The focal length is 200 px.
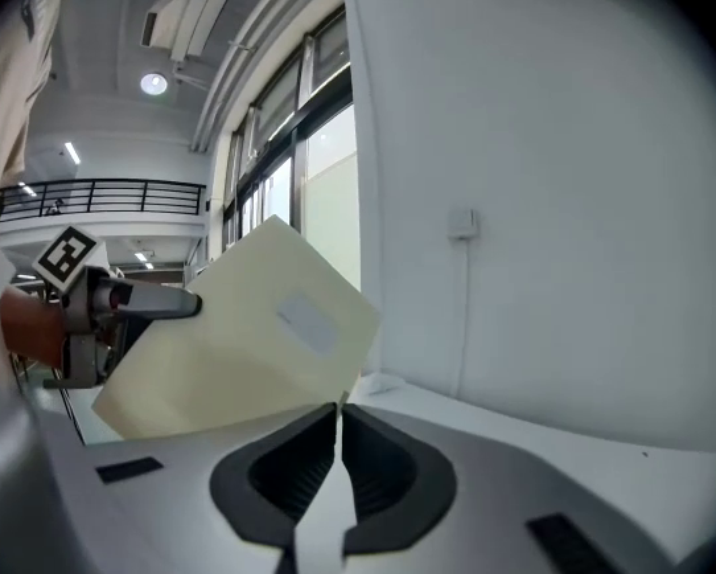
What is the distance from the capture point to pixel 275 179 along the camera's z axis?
2.05 meters

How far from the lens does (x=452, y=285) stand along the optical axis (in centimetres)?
56.7

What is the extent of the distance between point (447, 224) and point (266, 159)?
2.35 meters

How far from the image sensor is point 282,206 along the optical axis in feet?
6.28

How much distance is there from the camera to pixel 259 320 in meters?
0.21

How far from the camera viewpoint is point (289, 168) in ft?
5.51

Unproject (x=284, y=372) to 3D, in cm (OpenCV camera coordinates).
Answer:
(-8.8, 10.2, 21.6)

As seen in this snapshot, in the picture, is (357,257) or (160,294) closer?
(160,294)

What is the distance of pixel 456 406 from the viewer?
46.7 centimetres

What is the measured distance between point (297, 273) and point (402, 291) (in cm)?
47.9

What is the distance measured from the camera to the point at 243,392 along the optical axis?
0.18m

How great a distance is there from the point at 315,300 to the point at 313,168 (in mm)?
1763

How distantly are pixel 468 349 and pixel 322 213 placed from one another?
1.36 m

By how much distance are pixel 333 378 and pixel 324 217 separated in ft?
4.65

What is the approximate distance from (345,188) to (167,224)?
4726mm

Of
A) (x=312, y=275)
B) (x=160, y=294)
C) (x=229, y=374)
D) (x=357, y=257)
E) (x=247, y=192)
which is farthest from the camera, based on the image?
(x=247, y=192)

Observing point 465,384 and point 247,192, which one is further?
point 247,192

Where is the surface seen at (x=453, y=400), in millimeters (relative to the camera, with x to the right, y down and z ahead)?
(286, 323, 502)

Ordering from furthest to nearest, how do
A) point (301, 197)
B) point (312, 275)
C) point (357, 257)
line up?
1. point (301, 197)
2. point (357, 257)
3. point (312, 275)

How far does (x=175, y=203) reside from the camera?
3508mm

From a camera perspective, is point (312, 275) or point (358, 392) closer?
point (312, 275)

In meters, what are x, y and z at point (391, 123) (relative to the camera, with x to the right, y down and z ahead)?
(0.140, -0.640, 0.671)

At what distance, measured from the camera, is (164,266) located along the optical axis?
479.8 centimetres
